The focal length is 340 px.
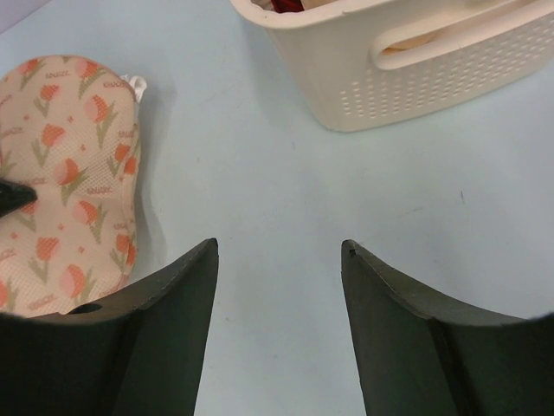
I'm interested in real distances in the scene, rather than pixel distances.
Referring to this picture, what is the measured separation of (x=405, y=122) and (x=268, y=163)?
0.490 ft

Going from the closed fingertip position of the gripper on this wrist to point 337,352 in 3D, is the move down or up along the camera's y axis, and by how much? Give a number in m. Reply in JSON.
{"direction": "down", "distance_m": 0.121}

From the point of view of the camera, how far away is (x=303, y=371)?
33.3 cm

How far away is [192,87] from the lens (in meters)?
0.429

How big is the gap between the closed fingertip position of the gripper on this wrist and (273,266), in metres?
0.214

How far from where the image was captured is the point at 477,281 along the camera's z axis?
0.300 metres

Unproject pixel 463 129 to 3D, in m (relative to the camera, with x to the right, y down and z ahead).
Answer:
(0.176, -0.078, 0.323)

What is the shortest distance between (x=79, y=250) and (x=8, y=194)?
0.262ft

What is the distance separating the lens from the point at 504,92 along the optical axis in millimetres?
317

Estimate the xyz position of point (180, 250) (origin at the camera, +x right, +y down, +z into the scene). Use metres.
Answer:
(-0.118, 0.048, 0.396)

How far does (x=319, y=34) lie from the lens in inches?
7.28

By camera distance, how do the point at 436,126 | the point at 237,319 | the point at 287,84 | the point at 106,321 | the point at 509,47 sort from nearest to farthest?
the point at 106,321, the point at 509,47, the point at 436,126, the point at 237,319, the point at 287,84

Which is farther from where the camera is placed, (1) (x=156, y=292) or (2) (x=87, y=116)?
(2) (x=87, y=116)

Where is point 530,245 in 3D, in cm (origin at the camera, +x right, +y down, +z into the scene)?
(21.8, 3.1, 29.2)

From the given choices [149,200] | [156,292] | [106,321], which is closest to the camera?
[106,321]

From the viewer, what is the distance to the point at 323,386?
1.067ft

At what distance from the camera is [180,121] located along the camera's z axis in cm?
42.6

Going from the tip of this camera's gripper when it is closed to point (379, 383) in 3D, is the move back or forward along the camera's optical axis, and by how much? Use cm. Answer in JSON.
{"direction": "back", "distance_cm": 5.8}

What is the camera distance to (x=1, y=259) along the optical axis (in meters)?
0.321

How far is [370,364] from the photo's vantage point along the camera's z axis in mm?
101

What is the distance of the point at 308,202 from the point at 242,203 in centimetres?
7.6

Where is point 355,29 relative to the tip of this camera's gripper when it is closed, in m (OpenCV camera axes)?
(0.042, -0.116, 0.034)

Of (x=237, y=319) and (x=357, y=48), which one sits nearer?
(x=357, y=48)

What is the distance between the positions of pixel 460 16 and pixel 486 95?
6.66 inches

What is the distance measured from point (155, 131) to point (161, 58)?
10.4 centimetres

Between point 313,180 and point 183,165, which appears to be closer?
point 313,180

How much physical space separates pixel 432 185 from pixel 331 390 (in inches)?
8.66
